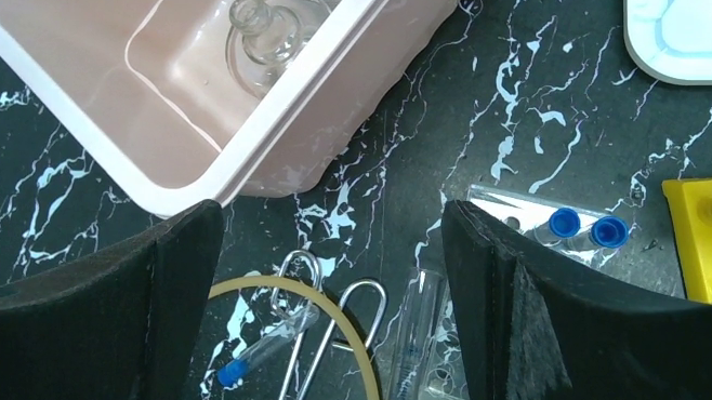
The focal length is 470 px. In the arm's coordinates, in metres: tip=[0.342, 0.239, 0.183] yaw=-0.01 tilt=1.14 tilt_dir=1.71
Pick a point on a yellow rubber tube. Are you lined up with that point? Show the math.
Yellow rubber tube: at (287, 284)
Where the gripper would land, going straight down: (419, 240)
Error right in the picture ≈ -0.089 m
Error up in the picture ≈ -0.028 m
Picture right, in the arm's axes = (cos(yaw), sin(yaw)) = (cos(-0.01), sin(-0.01)) = (1.000, -0.010)
Picture up, in the arm's axes = (-sin(yaw), cos(yaw)) = (0.010, 1.000)
Move = error right · picture right + error up · picture up = -0.089 · (1.000, -0.010) + (-0.028) · (0.010, 1.000) = (-0.089, -0.027) m
Target = tip + move = (0.342, 0.239) + (-0.089, -0.027) = (0.253, 0.212) m
Length of the move = √((-0.089)² + (-0.027)²) = 0.093 m
Lined up (within 0.02 m)? 0.093 ≥ 0.02, so no
